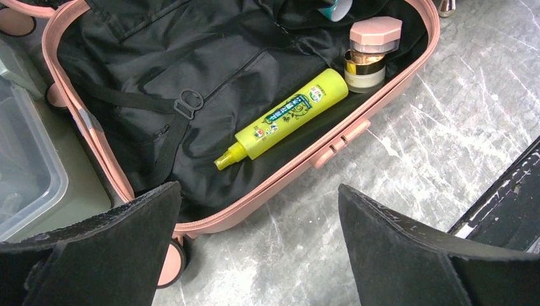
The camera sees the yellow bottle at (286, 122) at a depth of 370mm.
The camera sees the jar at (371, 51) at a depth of 365mm.
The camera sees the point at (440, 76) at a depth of 416mm.
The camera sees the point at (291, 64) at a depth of 404mm.
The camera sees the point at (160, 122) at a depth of 411mm.
